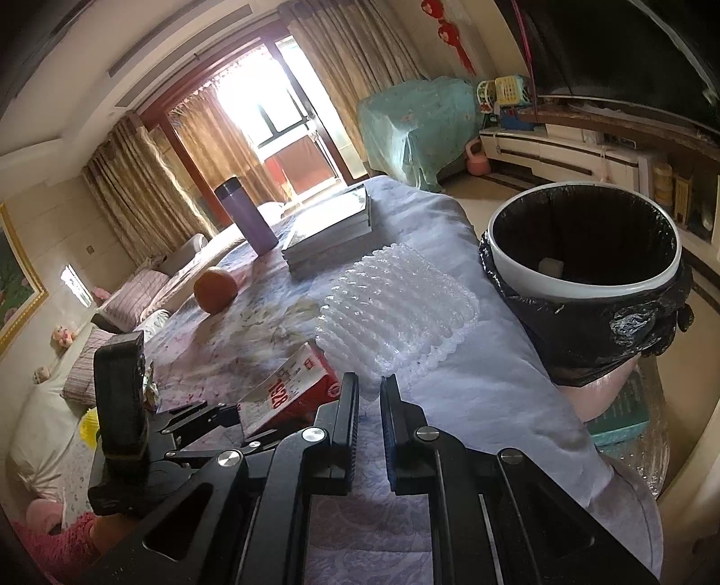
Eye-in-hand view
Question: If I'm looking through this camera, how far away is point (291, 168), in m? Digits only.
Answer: 3.273

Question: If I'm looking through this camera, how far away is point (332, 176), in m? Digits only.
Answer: 3.408

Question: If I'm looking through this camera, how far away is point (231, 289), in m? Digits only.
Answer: 0.488

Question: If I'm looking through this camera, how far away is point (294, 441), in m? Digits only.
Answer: 0.072

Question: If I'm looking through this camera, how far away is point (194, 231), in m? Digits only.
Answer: 2.275

